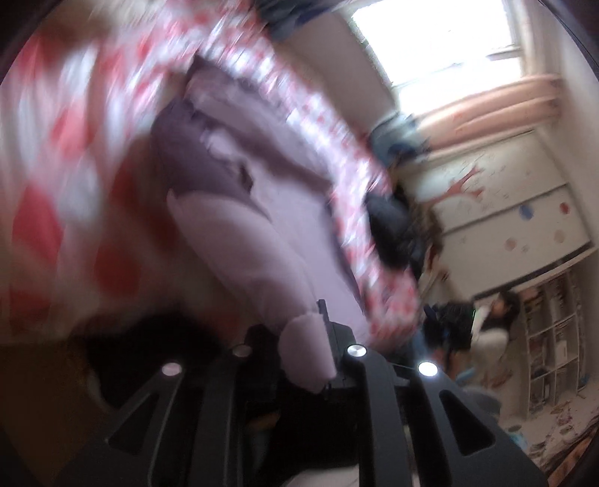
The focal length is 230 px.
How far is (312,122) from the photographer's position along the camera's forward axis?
85.0 cm

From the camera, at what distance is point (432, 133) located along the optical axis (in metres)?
1.268

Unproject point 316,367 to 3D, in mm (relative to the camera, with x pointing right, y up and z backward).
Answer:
(6, -42, -77)

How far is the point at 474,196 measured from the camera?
144.9cm

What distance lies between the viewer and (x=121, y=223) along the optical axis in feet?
0.545

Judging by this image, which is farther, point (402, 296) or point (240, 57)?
point (402, 296)

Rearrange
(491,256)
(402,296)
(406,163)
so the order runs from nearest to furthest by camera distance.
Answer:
(402,296), (491,256), (406,163)

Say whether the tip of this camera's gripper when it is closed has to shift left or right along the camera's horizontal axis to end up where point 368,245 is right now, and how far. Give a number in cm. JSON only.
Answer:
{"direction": "right", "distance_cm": 25.7}

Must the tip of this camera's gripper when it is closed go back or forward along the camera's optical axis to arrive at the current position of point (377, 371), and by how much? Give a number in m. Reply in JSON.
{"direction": "back", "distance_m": 0.058}

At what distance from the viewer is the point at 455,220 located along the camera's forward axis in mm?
1535

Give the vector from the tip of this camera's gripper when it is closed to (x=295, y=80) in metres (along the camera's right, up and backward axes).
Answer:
(-0.016, 0.780, -0.670)

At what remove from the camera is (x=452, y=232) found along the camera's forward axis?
5.039 feet

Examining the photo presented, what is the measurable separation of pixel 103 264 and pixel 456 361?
63.1cm

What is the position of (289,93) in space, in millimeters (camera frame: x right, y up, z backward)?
(-40, 607, -730)

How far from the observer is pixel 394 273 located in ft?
3.337

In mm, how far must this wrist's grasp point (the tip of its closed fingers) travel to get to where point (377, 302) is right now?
736

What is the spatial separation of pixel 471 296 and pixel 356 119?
150.6 cm

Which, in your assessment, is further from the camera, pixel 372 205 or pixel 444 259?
pixel 444 259

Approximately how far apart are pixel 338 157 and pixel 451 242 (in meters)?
1.204

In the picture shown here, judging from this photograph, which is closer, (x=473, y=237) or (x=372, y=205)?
(x=372, y=205)

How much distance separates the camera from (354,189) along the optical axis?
1.006 meters

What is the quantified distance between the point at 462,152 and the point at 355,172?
1.376 meters

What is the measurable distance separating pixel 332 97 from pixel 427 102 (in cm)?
67.2

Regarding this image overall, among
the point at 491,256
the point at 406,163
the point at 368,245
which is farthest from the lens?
the point at 406,163

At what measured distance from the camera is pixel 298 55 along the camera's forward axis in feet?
2.891

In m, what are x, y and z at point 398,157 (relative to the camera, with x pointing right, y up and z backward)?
(0.747, 0.707, -1.519)

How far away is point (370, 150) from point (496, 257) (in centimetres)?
124.6
